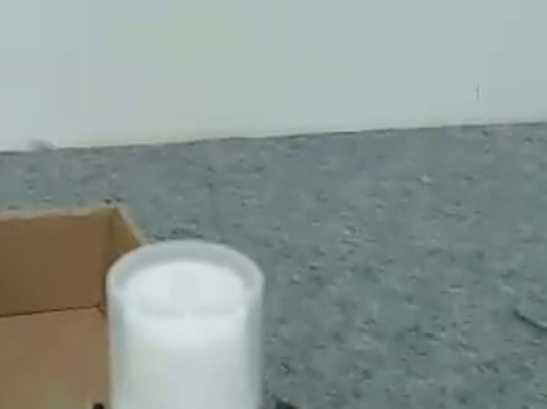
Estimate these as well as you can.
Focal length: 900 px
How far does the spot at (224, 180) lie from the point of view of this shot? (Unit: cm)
The depth is 57.8 centimeters.

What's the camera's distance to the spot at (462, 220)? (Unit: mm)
Close to 581 millimeters.

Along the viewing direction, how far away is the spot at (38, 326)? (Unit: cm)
The spot at (38, 326) sits about 41.8 centimeters away.

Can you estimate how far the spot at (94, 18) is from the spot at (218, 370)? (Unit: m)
Looks like 0.502 meters.

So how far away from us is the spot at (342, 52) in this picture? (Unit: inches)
Approximately 26.5 inches.

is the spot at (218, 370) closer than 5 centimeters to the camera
no

